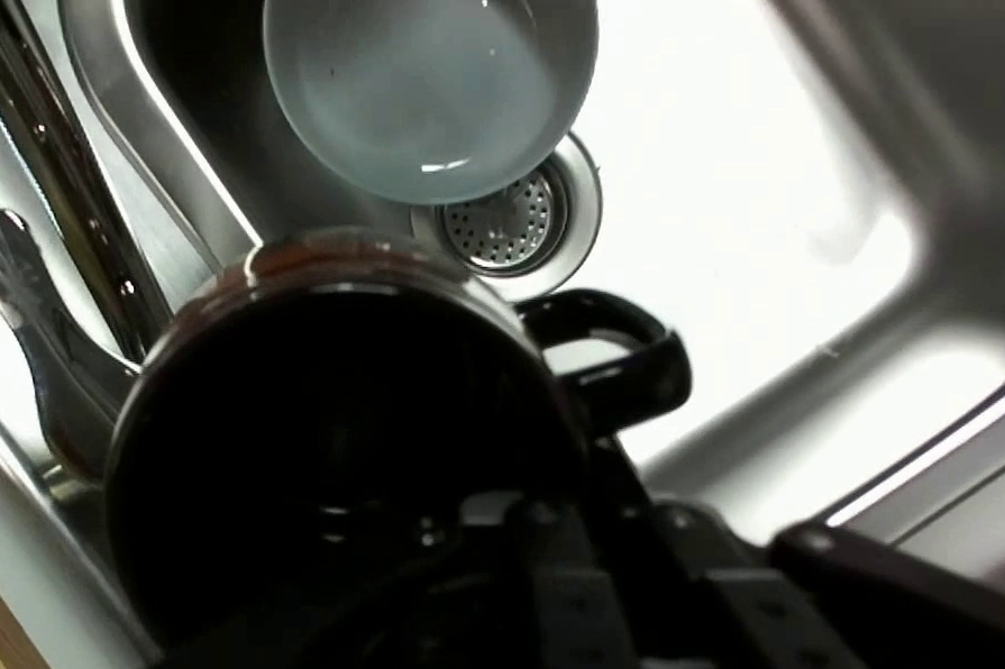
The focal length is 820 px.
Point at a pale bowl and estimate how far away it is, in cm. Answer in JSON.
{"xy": [431, 91], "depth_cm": 48.7}
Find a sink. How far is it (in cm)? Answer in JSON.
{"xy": [751, 202], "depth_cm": 49.7}
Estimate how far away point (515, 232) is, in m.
0.506
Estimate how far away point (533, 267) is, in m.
0.507
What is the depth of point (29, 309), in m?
0.267
